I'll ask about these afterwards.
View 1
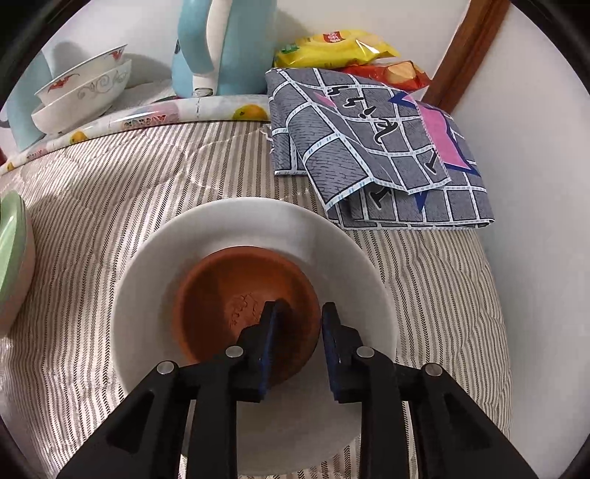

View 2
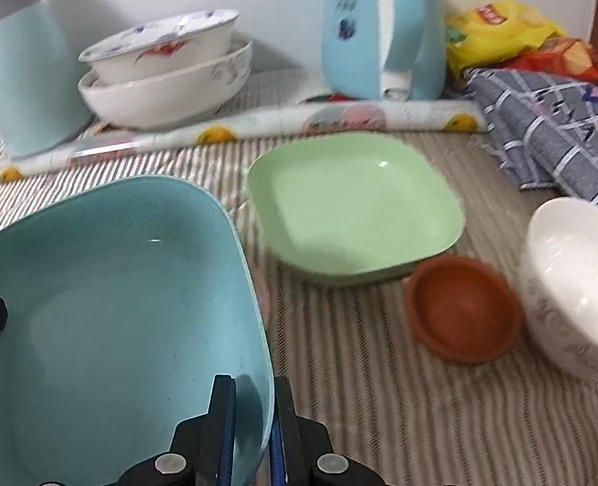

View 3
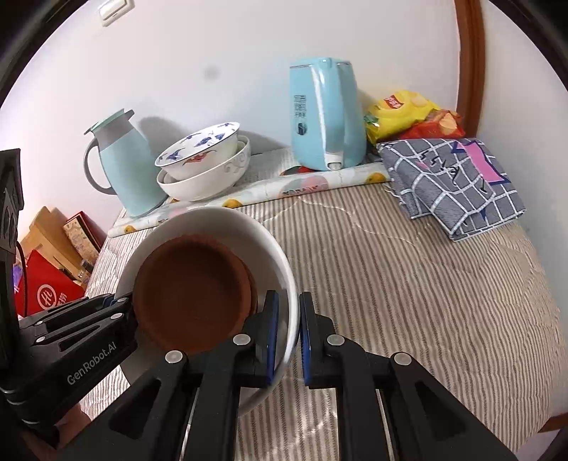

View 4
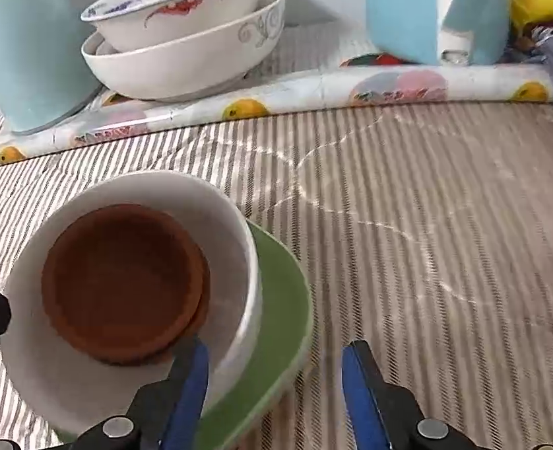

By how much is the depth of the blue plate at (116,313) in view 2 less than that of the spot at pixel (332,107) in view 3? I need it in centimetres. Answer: 9.7
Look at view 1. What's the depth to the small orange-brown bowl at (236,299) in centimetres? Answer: 11.3
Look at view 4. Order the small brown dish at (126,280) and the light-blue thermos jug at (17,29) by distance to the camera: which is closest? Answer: small brown dish
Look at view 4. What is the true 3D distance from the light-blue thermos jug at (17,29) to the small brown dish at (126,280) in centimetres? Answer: 31.7
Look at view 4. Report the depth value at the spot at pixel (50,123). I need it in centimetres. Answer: 37.9
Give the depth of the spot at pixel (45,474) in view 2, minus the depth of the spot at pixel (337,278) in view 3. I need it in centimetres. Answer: -14.6
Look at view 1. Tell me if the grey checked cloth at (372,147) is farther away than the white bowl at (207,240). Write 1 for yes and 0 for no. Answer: 1
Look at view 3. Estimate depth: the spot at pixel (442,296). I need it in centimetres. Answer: 21.0
